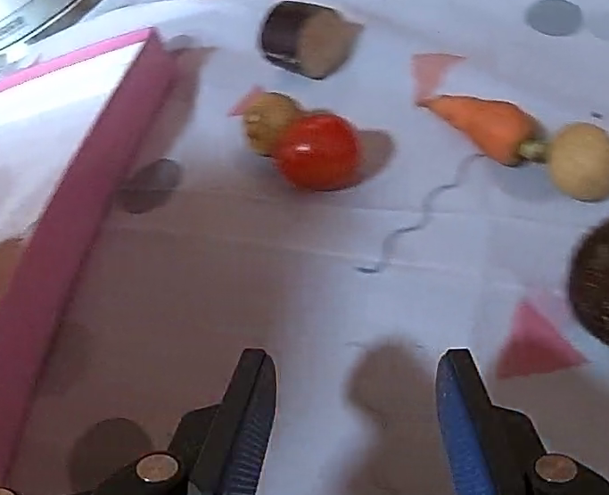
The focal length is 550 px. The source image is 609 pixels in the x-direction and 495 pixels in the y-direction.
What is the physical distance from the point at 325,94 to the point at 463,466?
7.41 inches

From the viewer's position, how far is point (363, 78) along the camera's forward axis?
242mm

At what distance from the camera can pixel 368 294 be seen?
16.9cm

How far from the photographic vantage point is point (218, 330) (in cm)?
17.3

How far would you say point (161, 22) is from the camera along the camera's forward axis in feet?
1.059

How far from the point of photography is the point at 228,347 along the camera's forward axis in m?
0.169

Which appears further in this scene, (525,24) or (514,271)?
(525,24)

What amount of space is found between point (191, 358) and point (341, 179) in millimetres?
82

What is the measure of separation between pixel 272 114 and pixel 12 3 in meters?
0.341

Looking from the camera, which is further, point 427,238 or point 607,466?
point 427,238

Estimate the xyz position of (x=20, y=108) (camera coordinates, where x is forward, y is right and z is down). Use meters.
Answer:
(0.320, -0.189, -0.088)

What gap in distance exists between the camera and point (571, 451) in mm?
120

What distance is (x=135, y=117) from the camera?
24.8 centimetres

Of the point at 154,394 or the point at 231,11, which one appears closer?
the point at 154,394

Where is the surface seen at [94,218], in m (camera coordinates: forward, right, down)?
(0.215, -0.087, -0.011)

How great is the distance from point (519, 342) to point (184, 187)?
0.145m

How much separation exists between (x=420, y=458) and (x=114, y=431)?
0.093 meters

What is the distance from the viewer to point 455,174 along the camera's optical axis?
7.56 inches

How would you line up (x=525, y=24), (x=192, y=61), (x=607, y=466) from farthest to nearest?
(x=192, y=61), (x=525, y=24), (x=607, y=466)

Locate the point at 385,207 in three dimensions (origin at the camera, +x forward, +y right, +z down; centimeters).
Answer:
(19.1, 2.8, -1.4)

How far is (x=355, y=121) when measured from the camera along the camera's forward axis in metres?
0.226

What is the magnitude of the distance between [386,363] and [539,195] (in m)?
0.080

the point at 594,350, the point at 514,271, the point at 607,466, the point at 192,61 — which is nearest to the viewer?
the point at 607,466
